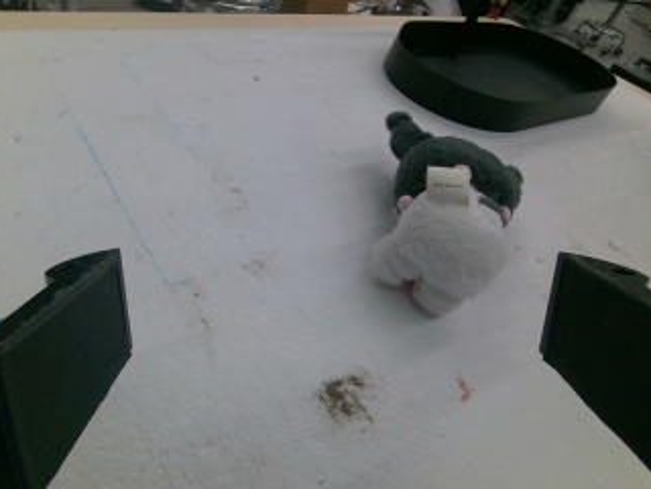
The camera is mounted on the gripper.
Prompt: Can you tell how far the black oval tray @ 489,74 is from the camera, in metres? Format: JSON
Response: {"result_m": 0.480}

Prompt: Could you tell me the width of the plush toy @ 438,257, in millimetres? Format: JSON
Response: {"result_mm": 59}

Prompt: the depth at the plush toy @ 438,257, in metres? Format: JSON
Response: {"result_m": 0.187}

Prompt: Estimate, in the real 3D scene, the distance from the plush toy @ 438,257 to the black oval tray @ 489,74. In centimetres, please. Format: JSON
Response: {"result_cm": 38.3}

